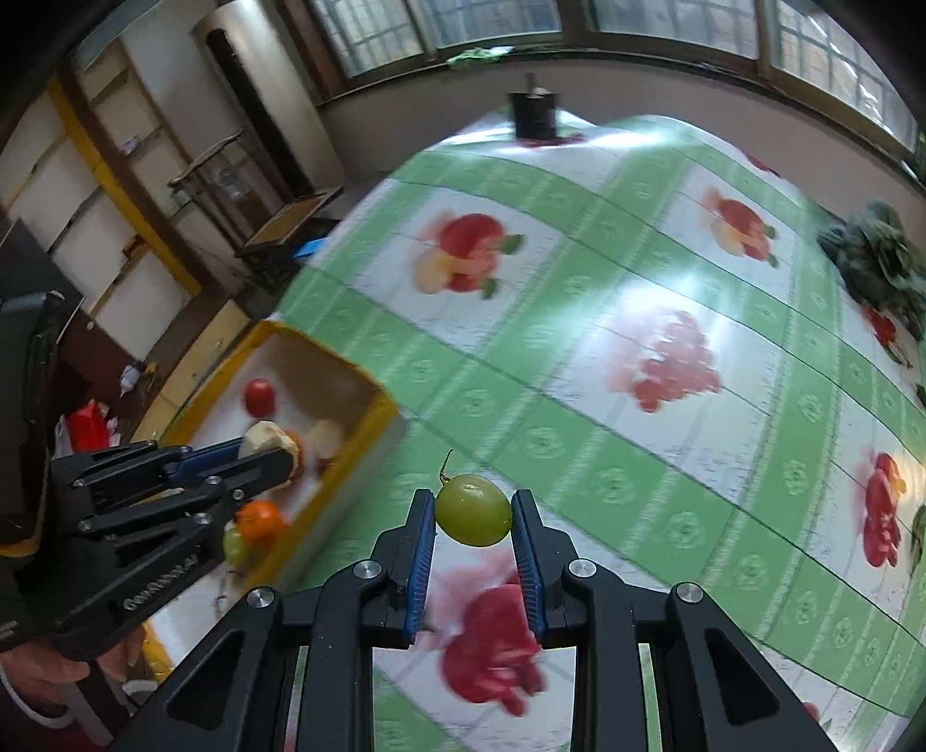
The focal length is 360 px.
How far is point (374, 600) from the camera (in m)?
0.072
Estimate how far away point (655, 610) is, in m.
0.064
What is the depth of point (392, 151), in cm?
135.5
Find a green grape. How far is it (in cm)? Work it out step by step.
Pixel: (473, 509)
Edges: (440, 485), (505, 536)
Size in pixels = sqrt((505 - 440)**2 + (536 - 485)**2) = 83 px
Actual size ~ 2.8 cm
Depth = focal length * actual size / size in pixels = 360 * 2.8 / 83 = 12.1 cm
